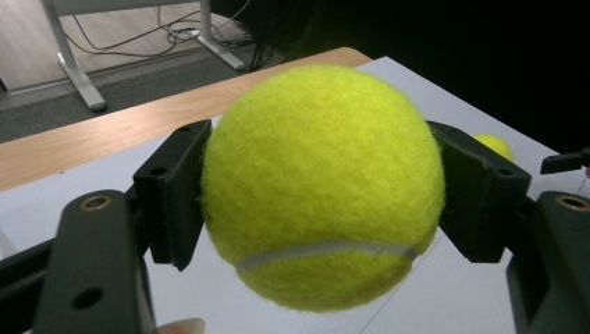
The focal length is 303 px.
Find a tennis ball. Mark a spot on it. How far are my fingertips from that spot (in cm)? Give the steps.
Where the fingertips would meet: pixel (308, 153), depth ≈ 10.8 cm
Tennis ball: pixel (324, 185), depth ≈ 5.2 cm
Ahead = object depth − fingertip depth = 5.2 − 10.8 = -5.6 cm
Right of the fingertips ≈ 0.0 cm
Down from the fingertips ≈ 0.8 cm
Total distance = √(ahead² + right² + down²) = √((-5.6)² + 0.0² + 0.8²) = 5.7 cm
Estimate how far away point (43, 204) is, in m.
0.281
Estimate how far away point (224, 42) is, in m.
2.102
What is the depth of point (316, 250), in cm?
5.4
